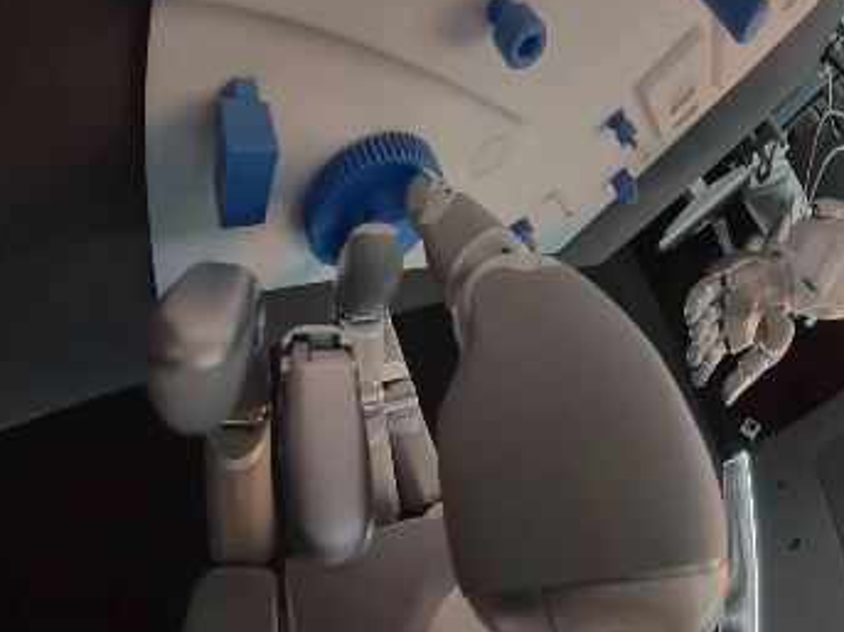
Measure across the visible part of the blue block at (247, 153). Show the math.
Real size ~ 3.2 cm
Endpoints: (247, 79), (247, 225)
Size in the image = 225 - 79 = 146 px
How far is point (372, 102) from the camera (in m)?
0.10
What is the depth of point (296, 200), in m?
0.12
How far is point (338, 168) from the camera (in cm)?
11.3
